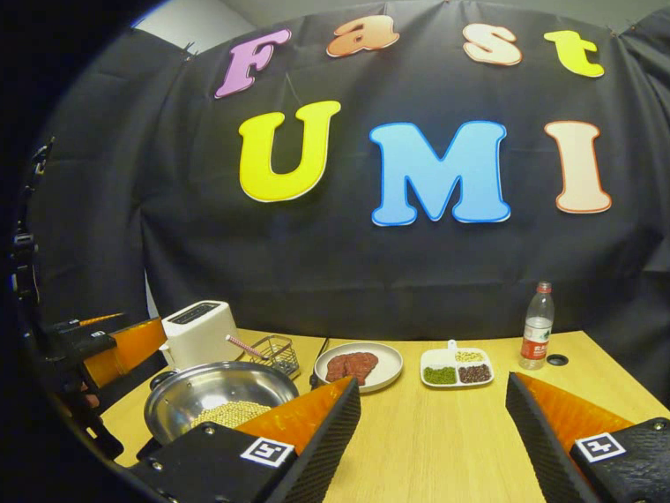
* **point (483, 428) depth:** 0.335 metres
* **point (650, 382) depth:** 0.328 metres
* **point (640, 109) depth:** 0.342 metres
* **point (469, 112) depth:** 0.578 metres
